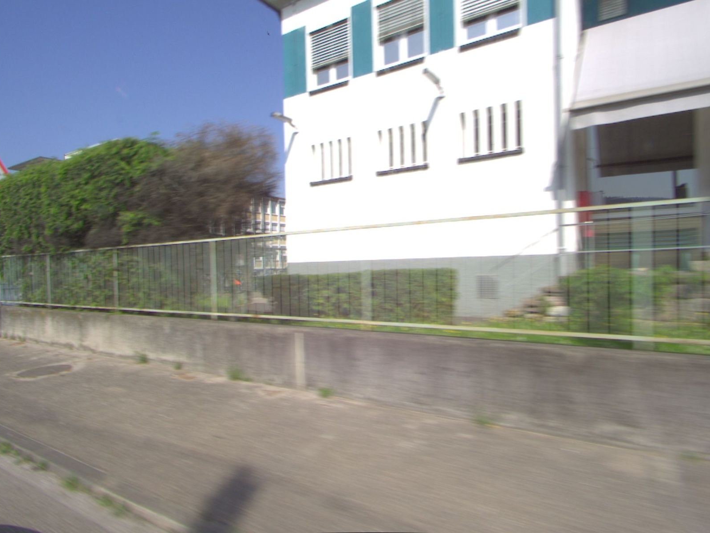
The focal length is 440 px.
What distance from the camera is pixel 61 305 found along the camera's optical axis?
8.61m

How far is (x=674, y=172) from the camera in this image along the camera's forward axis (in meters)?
17.2

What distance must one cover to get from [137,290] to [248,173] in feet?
9.39

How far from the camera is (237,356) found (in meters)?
5.55

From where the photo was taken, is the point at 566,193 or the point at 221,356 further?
the point at 566,193

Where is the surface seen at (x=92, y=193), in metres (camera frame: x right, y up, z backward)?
(-4.27, 1.13, -7.29)

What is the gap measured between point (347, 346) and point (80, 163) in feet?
19.2

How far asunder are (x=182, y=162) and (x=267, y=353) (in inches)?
123

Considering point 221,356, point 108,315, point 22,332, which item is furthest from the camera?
point 22,332

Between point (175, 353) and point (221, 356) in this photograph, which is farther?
point (175, 353)

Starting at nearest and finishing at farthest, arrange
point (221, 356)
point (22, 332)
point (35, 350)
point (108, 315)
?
point (221, 356) → point (108, 315) → point (35, 350) → point (22, 332)

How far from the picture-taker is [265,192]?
6621mm

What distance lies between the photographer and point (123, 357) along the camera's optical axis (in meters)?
7.10

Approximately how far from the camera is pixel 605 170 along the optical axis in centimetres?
1356

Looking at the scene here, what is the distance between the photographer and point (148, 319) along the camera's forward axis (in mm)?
6867

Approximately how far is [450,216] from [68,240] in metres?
7.40

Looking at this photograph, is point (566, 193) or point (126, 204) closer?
point (126, 204)

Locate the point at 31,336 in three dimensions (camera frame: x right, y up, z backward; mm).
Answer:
(-6572, -1382, -9062)

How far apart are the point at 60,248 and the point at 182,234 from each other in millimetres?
3323

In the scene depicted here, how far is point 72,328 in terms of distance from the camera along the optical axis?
807cm

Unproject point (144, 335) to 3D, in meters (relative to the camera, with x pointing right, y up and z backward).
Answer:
(-3.20, -1.01, -6.73)

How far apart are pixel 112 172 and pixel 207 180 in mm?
1924

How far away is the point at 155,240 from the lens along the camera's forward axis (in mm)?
6774
